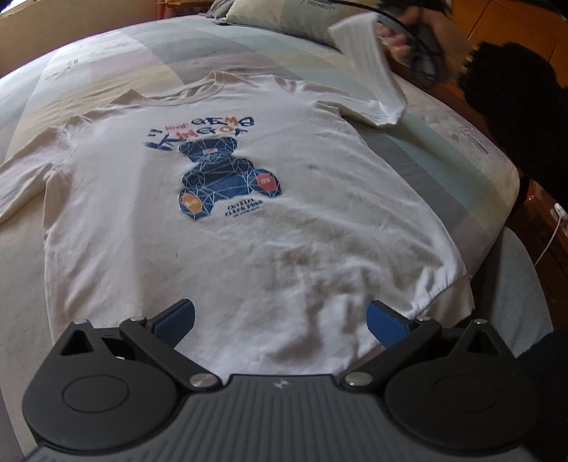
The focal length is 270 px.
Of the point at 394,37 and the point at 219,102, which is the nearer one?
the point at 394,37

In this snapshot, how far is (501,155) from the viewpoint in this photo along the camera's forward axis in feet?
1.689

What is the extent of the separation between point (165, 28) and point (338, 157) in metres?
1.018

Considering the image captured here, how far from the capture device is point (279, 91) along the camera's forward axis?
16.10 inches

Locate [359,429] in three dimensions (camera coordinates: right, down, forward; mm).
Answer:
(16, 40, 44)

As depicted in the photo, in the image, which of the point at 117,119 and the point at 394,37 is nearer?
the point at 394,37

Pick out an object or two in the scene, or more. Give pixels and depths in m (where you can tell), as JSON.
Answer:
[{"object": "white T-shirt", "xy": [248, 231], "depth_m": 0.229}, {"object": "bed", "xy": [141, 53], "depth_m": 0.494}, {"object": "white cable", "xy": [554, 232]}]

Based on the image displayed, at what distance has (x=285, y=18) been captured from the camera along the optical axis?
71.5 cm

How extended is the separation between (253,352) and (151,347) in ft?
0.357

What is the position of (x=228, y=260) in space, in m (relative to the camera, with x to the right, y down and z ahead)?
(-0.043, 0.017, 0.210)

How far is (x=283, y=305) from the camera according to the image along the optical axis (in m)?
0.196

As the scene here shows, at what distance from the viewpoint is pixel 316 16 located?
0.658m

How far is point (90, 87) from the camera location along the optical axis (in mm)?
361

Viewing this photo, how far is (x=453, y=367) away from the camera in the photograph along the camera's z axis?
5.7 centimetres

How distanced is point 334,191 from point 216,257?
0.485 feet

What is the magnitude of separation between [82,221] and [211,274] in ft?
0.471

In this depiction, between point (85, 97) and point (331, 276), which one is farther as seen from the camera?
point (85, 97)

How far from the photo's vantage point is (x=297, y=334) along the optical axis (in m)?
0.185
